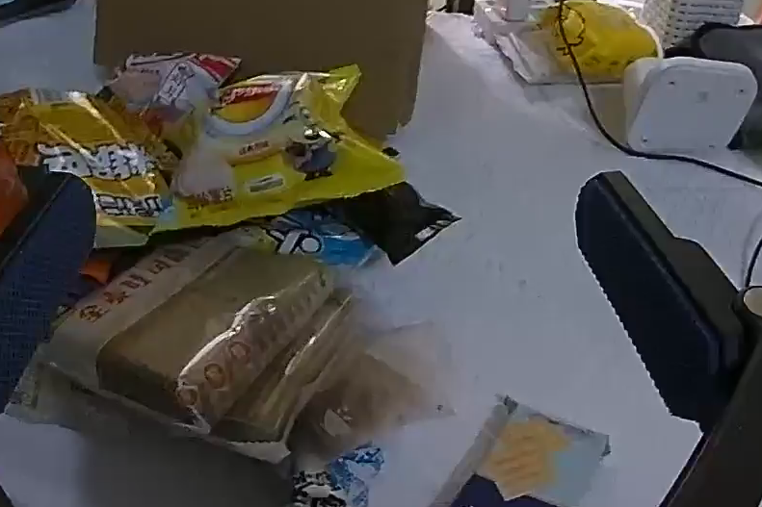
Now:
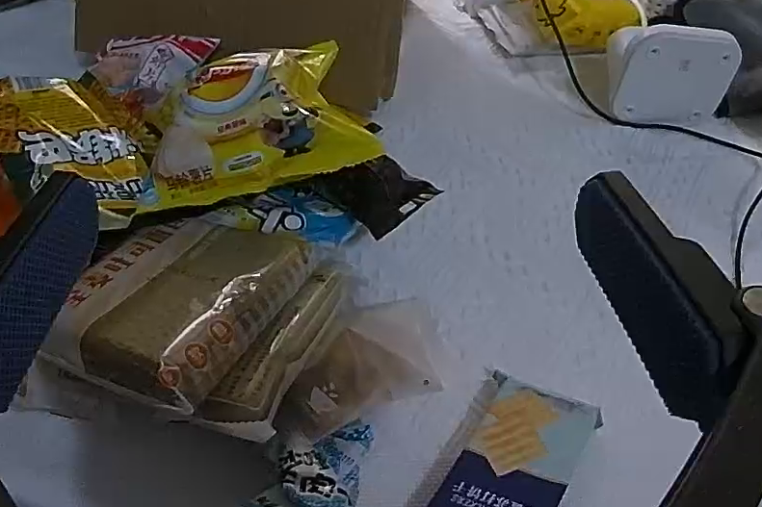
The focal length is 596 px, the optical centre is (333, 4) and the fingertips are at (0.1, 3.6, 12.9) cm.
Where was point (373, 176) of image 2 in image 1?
[392, 202]
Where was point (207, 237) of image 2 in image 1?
[225, 257]
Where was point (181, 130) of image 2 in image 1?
[203, 150]
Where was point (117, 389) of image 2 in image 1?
[131, 404]
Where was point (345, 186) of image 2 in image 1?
[364, 210]
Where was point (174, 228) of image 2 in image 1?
[193, 247]
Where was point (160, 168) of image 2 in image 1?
[180, 187]
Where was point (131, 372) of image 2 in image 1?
[147, 389]
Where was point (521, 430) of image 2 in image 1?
[530, 456]
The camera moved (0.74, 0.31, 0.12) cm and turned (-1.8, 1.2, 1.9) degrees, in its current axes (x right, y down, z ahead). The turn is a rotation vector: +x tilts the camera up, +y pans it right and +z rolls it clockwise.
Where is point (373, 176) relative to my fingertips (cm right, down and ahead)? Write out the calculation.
In image 1: (392, 202)
Lens distortion: too large to triangulate
Depth by eye ~ 30.7 cm
Right of the camera ~ 2.1 cm
Down from the camera ~ 9.2 cm
Offset = (right, down, depth) - fingertips = (2.1, 9.2, 30.7) - (0.1, 3.6, 12.9) = (2.0, 5.6, 17.8) cm
Between the fingers? no
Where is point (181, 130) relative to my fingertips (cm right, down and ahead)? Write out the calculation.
In image 1: (203, 150)
Lens distortion: too large to triangulate
Depth by eye ~ 28.9 cm
Right of the camera ~ -7.7 cm
Down from the camera ~ 6.4 cm
Offset = (right, down, depth) - fingertips = (-7.7, 6.4, 28.9) - (0.1, 3.6, 12.9) = (-7.8, 2.8, 16.0) cm
Between the fingers? no
